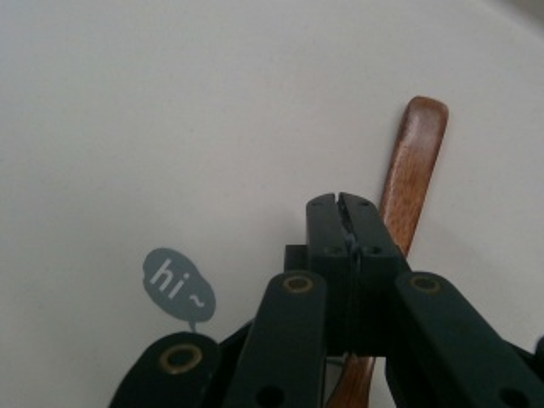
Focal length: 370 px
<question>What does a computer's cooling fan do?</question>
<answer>It moves air through the computer to carry heat away from its parts.</answer>
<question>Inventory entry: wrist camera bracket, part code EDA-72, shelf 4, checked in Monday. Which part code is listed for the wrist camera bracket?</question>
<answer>The part code listed is EDA-72.</answer>
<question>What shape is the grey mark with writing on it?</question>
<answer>It is shaped like a rounded speech bubble with a small tail.</answer>
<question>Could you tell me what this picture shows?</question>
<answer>A black robotic gripper is seen from above over a pale surface, with a brown wooden utensil beneath it and a grey speech-bubble mark off to the left.</answer>
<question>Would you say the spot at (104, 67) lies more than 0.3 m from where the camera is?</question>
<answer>No.</answer>
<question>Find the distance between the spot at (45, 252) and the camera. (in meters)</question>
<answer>Roughly 0.146 m.</answer>
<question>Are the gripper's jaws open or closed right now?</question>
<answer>They look closed.</answer>
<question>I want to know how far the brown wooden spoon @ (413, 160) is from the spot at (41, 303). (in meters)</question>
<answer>Roughly 0.146 m.</answer>
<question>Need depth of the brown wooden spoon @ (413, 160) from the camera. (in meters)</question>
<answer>Roughly 0.134 m.</answer>
